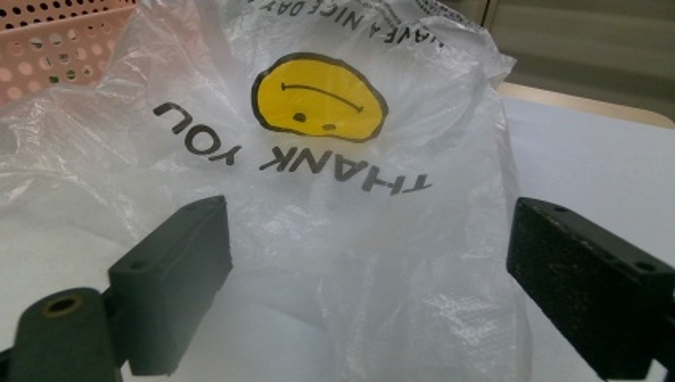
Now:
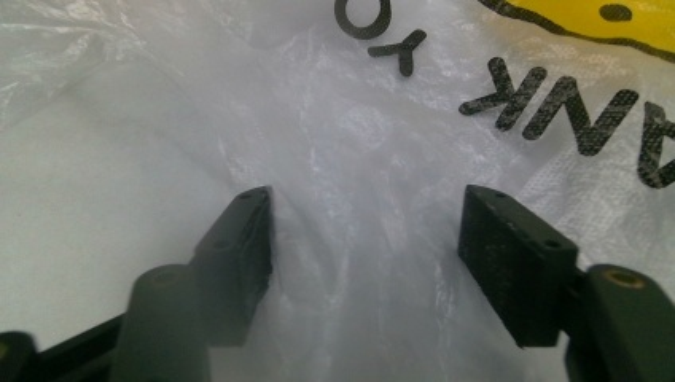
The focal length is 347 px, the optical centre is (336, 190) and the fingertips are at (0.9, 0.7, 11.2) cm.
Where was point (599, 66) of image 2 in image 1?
[318, 143]
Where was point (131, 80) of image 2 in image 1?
[61, 198]
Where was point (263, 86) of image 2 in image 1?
[149, 188]
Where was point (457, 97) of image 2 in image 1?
[258, 165]
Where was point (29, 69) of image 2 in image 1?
out of view
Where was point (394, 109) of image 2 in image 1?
[223, 179]
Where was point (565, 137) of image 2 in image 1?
[305, 168]
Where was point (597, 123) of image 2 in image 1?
[318, 162]
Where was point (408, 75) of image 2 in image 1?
[231, 164]
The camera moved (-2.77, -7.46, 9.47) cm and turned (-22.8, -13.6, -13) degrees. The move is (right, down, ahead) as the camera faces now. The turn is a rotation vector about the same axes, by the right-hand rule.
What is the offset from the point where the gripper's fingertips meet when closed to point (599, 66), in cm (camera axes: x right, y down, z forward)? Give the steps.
Same point in image 1: (318, 143)
Lens distortion: small
Without the rotation = (318, 143) rotated by (22.8, 13.6, 13) degrees = (436, -10)
Shift in x = 436 - 599 = -163 px
Pixels from centre = 436 - 336 = 100 px
Depth = (focal length * move right - pixels from centre * move ahead) / shift = (347 * (-2.77) - 100 * 9.47) / (-163) = (-961.19 - 947) / (-163) = -1908.19 / (-163) = 11.7 cm
Right of the camera = (x - centre x) * depth / focal length = (599 - 336) * 11.7 / 347 = 8.9 cm
Down from the camera = (y - centre y) * depth / focal length = (66 - 190) * 11.7 / 347 = -4.2 cm
From the fingertips = (right, down, depth) - fingertips = (8.9, -4.2, 11.7) - (0.9, 0.7, 11.2) = (8.0, -4.9, 0.5) cm
Between the fingers? no
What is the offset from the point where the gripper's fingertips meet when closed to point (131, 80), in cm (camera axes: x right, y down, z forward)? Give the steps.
Same point in image 1: (61, 198)
Lens distortion: small
Without the rotation = (61, 198) rotated by (22.8, 13.6, 13) degrees = (176, 11)
Shift in y = 11 - 80 = -69 px
Pixels from centre = 11 - 190 = -179 px
Depth = (focal length * move down - pixels from centre * move ahead) / shift = (347 * (-7.46) - (-179) * 9.47) / (-69) = (-2588.62 - (-1695.13)) / (-69) = -893.49 / (-69) = 12.9 cm
Right of the camera = (x - centre x) * depth / focal length = (131 - 336) * 12.9 / 347 = -7.6 cm
Down from the camera = (y - centre y) * depth / focal length = (80 - 190) * 12.9 / 347 = -4.1 cm
From the fingertips = (right, down, depth) - fingertips = (-7.6, -4.1, 12.9) - (0.9, 0.7, 11.2) = (-8.5, -4.8, 1.7) cm
Between the fingers? no
